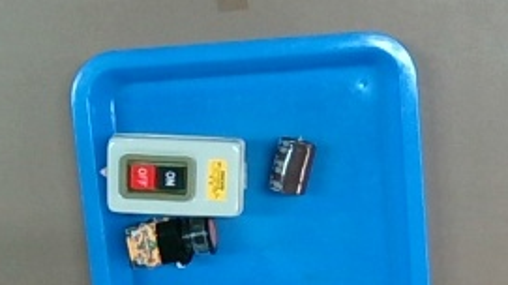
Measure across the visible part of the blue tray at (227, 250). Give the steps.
True size ≈ 26.1 cm
Edges: (91, 262), (423, 235)
Apparent size = √((423 - 91)² + (262 - 235)²) = 333 px
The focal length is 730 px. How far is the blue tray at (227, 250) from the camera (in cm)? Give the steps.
Distance from the camera = focal length × true size / apparent size = 730 × 26.1 / 333 = 57.2 cm
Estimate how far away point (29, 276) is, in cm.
59.4
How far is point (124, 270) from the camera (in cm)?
58.3
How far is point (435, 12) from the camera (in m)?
0.58
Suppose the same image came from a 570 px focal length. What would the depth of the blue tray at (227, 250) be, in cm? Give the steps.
Distance from the camera = focal length × true size / apparent size = 570 × 26.1 / 333 = 44.7 cm
